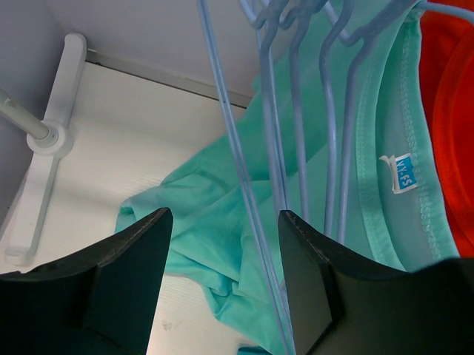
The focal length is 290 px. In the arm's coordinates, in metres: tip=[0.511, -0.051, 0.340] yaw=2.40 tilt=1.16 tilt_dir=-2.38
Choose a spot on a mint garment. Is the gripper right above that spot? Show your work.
Mint garment: at (401, 231)
Going straight down, the gripper lands at: (202, 245)
Error right in the picture: about 0.120 m
Error up in the picture: about -0.004 m
Picture right, in the arm's axes = (cos(yaw), sin(yaw)) = (cos(2.40), sin(2.40)) = (-0.737, 0.675)
Picture up, in the arm's axes = (-sin(yaw), cos(yaw)) = (-0.675, -0.737)
Move = error right * picture right + error up * picture up = 0.120 * (-0.737, 0.675) + (-0.004) * (-0.675, -0.737) = (-0.086, 0.084) m
Target = tip + move = (0.511, -0.051) + (-0.086, 0.084) = (0.425, 0.033) m
Distance to move = sqrt((-0.086)^2 + 0.084^2) = 0.120 m
Lined up (within 0.02 m)? 0.120 >= 0.02, so no
